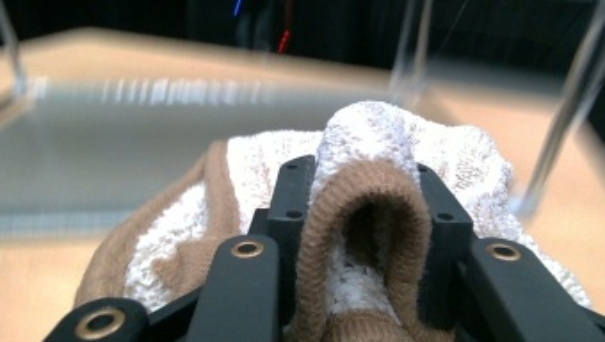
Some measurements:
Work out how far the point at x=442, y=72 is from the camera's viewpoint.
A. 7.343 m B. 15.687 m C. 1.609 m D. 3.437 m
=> C. 1.609 m
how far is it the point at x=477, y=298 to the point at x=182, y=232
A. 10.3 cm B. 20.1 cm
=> A. 10.3 cm
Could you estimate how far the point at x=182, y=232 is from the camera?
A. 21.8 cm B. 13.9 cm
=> B. 13.9 cm
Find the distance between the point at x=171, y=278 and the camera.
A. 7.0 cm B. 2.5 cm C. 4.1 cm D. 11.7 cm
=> D. 11.7 cm
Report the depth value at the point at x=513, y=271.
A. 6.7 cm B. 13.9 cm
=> A. 6.7 cm
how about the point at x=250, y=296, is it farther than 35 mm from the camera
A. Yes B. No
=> A. Yes
